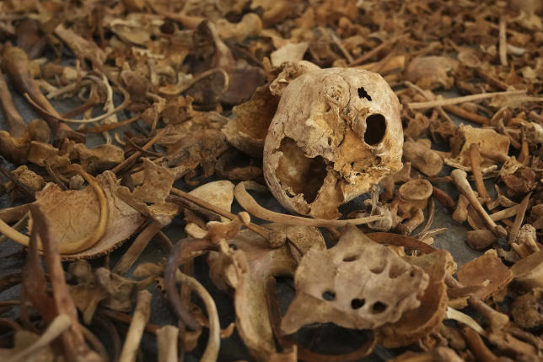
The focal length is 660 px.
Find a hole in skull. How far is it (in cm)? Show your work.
Position in the image: (300, 170)
Opposite edges: (281, 141), (316, 198)
Span in pixels = sqrt((316 - 281)**2 + (198 - 141)**2) = 67 px
True span ~ 6.1 cm
Depth = focal length * true span / span in pixels = 660 * 6.1 / 67 = 60.1 cm
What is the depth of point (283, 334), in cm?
46.6
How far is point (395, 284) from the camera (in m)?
0.467
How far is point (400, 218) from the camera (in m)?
0.591
